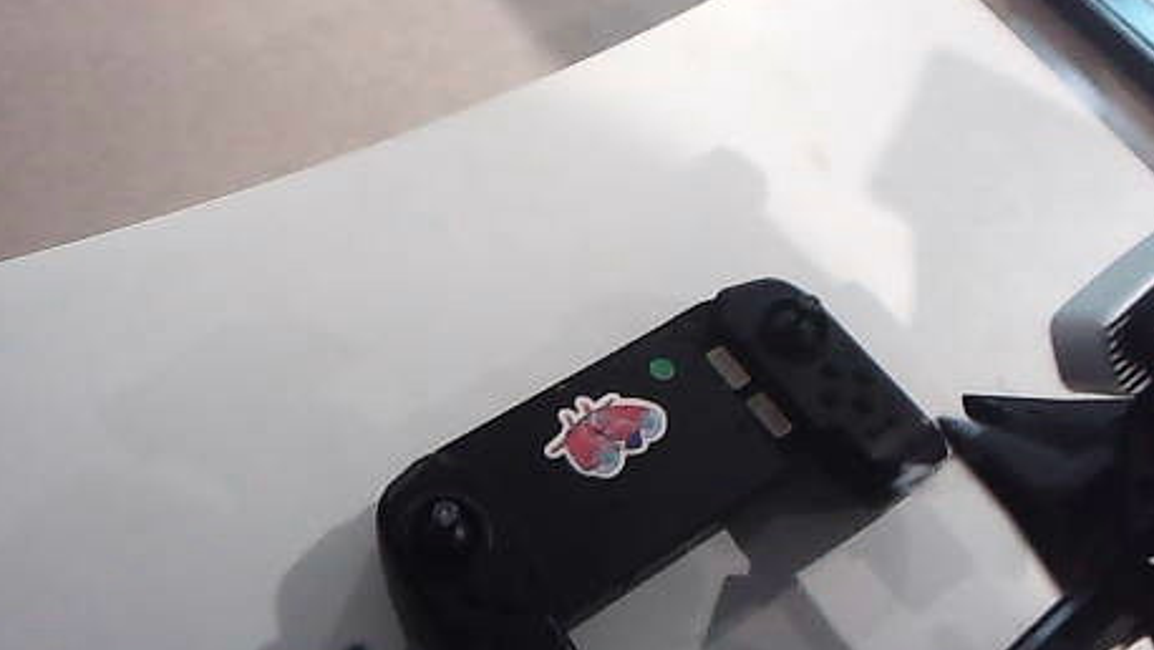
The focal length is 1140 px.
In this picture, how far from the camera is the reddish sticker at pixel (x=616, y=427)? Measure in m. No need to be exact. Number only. 0.46
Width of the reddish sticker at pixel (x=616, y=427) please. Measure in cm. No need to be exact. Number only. 4
